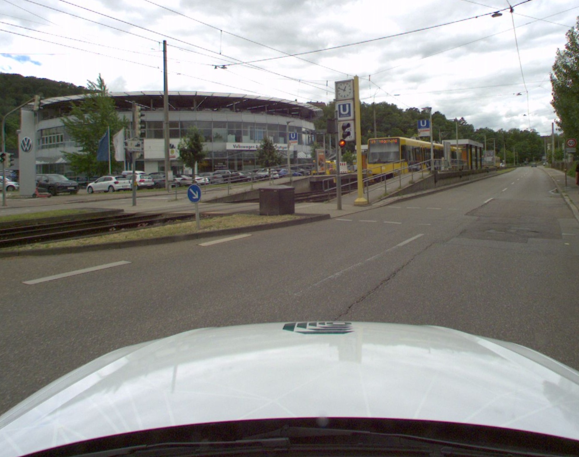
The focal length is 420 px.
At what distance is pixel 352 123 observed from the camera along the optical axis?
1529 centimetres

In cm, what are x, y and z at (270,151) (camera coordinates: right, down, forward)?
(-232, -939, 5076)

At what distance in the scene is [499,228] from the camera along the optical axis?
9.78m

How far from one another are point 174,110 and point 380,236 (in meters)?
57.8

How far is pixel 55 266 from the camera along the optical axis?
21.4 feet

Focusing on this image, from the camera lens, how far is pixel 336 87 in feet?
50.6

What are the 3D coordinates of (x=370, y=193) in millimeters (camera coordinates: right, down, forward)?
(3606, -1572, 18447)

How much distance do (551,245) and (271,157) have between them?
44887 mm

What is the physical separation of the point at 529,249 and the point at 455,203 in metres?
9.37

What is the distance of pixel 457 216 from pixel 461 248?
193 inches

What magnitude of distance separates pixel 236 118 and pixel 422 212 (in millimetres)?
54067

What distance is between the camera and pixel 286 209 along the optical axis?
12150mm

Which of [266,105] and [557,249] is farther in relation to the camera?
[266,105]

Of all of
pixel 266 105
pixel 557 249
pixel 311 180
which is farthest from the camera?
pixel 266 105

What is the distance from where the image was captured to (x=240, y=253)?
7.18 meters

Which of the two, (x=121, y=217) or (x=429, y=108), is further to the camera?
(x=429, y=108)

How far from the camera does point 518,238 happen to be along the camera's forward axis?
27.7 ft

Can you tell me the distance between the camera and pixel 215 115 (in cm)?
6194

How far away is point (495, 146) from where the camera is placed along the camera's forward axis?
57.7 meters

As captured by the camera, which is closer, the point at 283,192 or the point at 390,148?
the point at 283,192

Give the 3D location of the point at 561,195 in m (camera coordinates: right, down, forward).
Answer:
(13.86, -1.64, 20.65)

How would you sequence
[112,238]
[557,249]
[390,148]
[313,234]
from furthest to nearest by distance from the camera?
[390,148] > [313,234] > [112,238] > [557,249]

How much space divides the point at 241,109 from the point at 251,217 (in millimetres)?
56246
